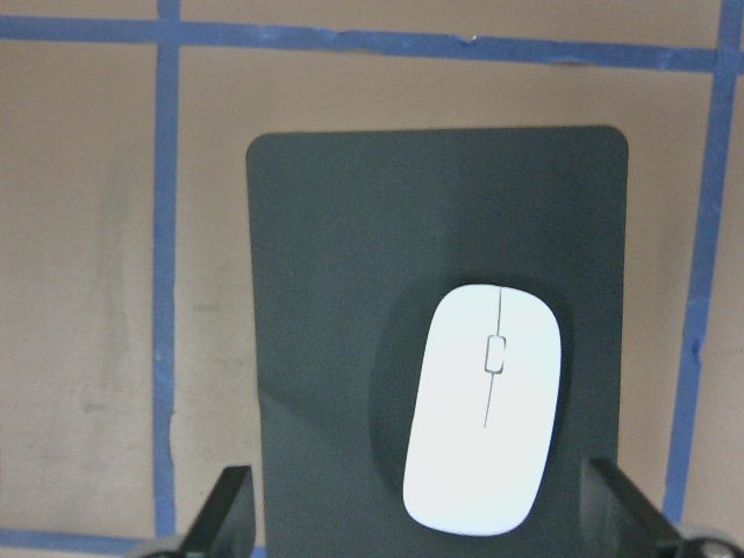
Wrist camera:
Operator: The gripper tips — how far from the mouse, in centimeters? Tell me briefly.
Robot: Roughly 9.8cm.
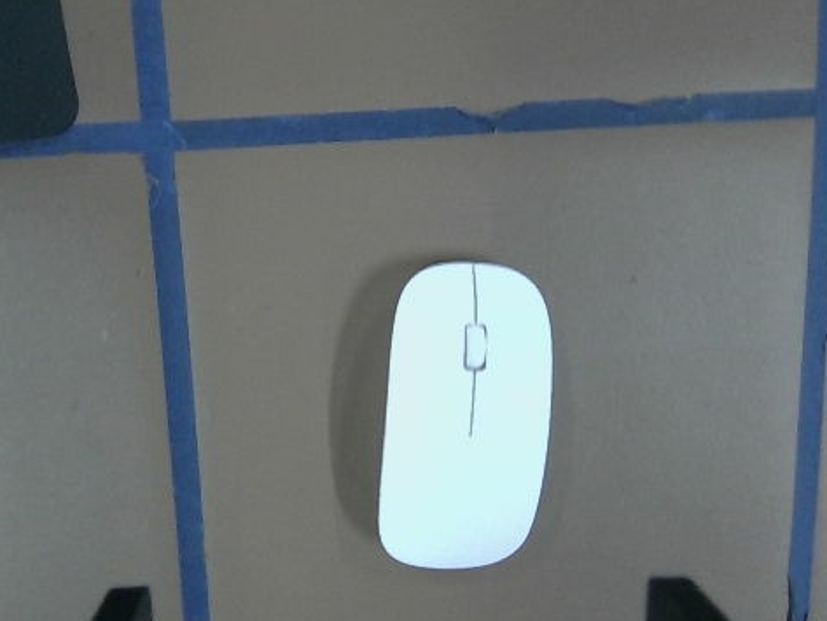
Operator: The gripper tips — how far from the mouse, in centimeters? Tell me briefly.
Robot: Roughly 12.6cm.
